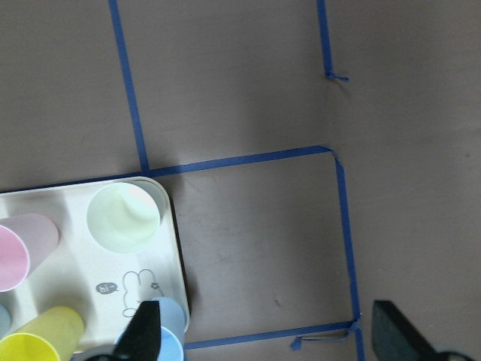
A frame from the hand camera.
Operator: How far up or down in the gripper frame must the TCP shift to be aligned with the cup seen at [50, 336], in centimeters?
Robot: 13.9 down
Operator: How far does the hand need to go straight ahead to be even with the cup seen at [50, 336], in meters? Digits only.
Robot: 0.210
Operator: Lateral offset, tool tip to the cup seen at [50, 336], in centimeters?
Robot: 22.7 left
